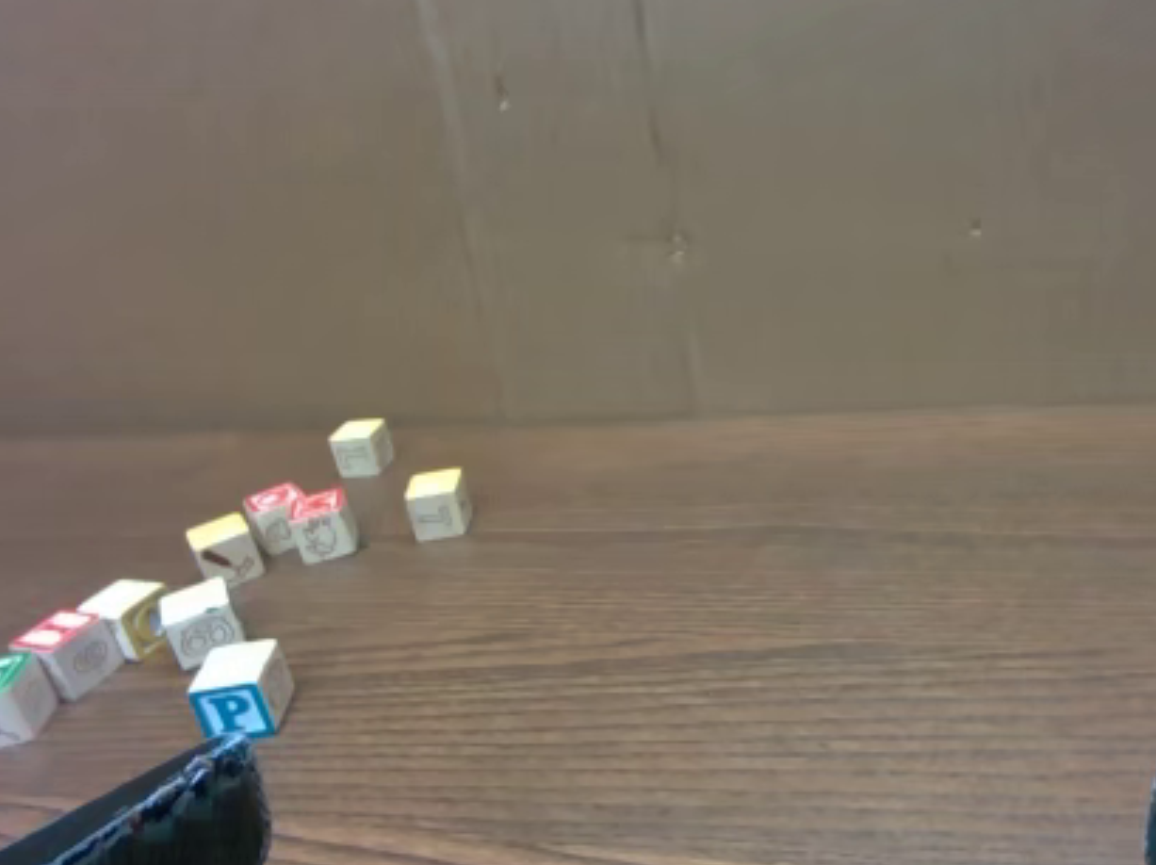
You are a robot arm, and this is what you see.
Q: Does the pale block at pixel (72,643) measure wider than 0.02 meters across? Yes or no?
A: Yes.
